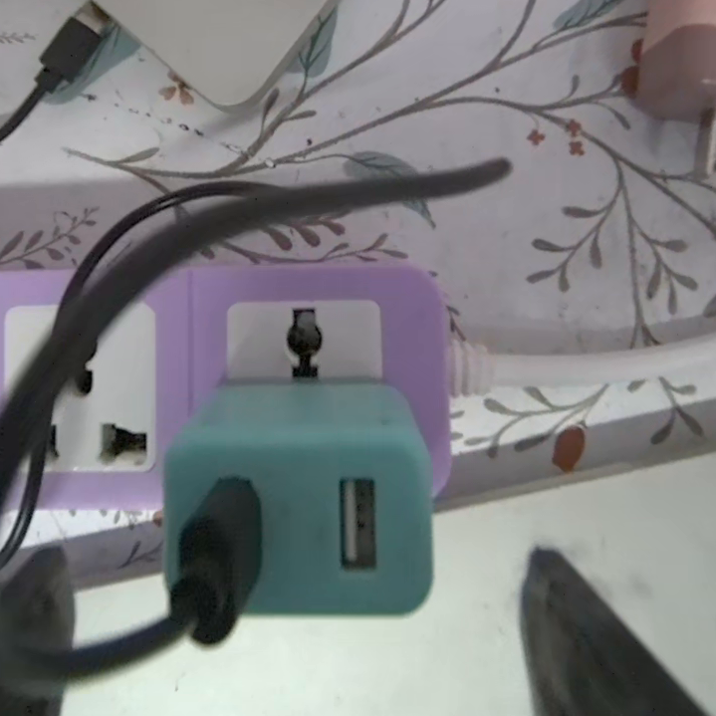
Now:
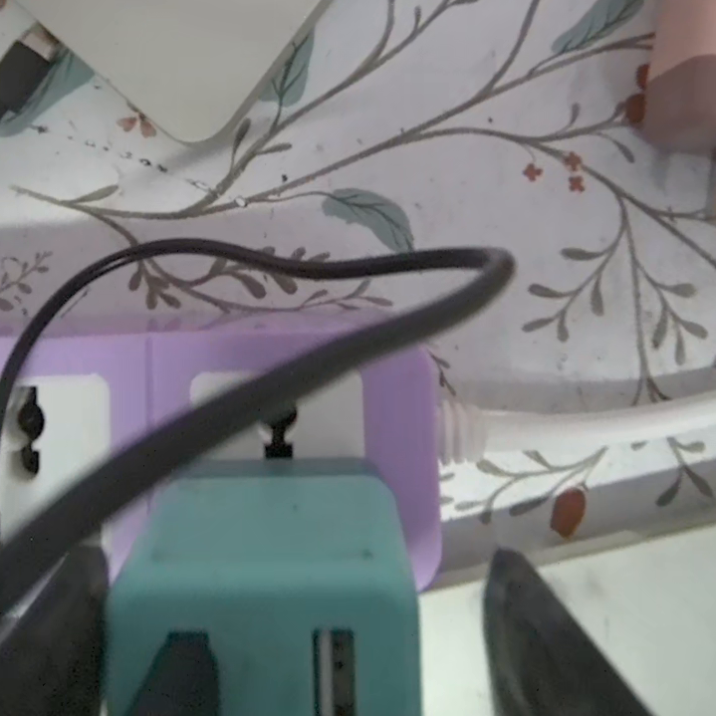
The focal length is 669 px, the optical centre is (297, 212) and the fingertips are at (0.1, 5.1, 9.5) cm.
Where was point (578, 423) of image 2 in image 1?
[577, 362]
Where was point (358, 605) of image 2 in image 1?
[379, 457]
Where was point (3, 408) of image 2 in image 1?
[61, 335]
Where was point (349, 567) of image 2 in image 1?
[370, 430]
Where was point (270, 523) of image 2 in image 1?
[301, 408]
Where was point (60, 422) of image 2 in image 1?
[112, 347]
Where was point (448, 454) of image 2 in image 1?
[457, 388]
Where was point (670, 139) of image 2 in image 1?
[661, 106]
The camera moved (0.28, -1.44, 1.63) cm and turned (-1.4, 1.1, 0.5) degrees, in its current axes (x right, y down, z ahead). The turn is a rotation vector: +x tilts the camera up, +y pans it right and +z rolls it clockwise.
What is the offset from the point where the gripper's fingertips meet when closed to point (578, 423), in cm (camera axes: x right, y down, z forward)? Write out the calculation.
In image 1: (577, 362)
Lens distortion: small
With the camera's turn undone = (577, 362) rotated by (1.4, -1.1, -0.5) degrees = (562, 341)
Disparity in y = 341 - 423 = -82 px
Pixels from centre = 341 - 212 = 129 px
Depth = (focal length · move down - pixels from centre · move ahead) / disparity = (669 · (-1.44) - 129 · 1.63) / (-82) = (-963.36 - 210.27) / (-82) = -1173.63 / (-82) = 14.3 cm
Right of the camera ≈ 6.0 cm
Down from the camera ≈ 4.2 cm
Offset = (right, down, depth) - fingertips = (6.0, 4.2, 14.3) - (0.1, 5.1, 9.5) = (5.9, -0.9, 4.8) cm
Would closing now pinch that exact spot? no
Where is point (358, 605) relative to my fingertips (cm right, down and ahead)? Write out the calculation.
In image 1: (379, 457)
Lens distortion: small
With the camera's turn undone = (379, 457) rotated by (1.4, -1.1, -0.5) degrees = (367, 437)
Disparity in y = 437 - 605 = -168 px
Pixels from centre = 437 - 212 = 225 px
Depth = (focal length · move down - pixels from centre · move ahead) / disparity = (669 · (-1.44) - 225 · 1.63) / (-168) = (-963.36 - 366.75) / (-168) = -1330.11 / (-168) = 7.9 cm
Right of the camera ≈ 0.7 cm
Down from the camera ≈ 4.4 cm
Offset = (right, down, depth) - fingertips = (0.7, 4.4, 7.9) - (0.1, 5.1, 9.5) = (0.6, -0.7, -1.6) cm
Would closing now pinch that exact spot? maybe
